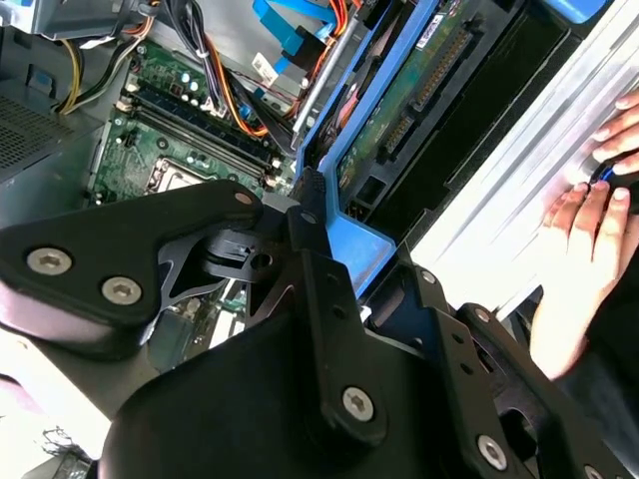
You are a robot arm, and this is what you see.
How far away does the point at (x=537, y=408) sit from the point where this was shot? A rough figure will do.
9cm
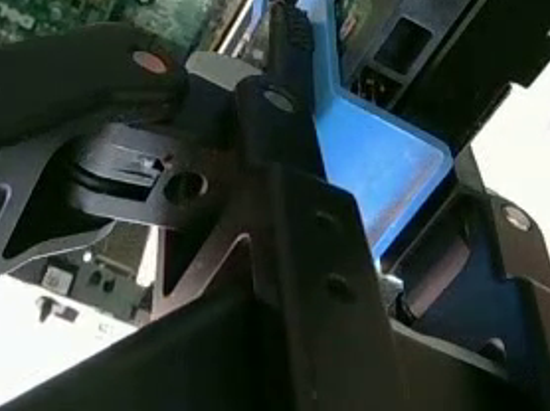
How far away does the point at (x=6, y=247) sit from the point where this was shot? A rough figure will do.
10cm
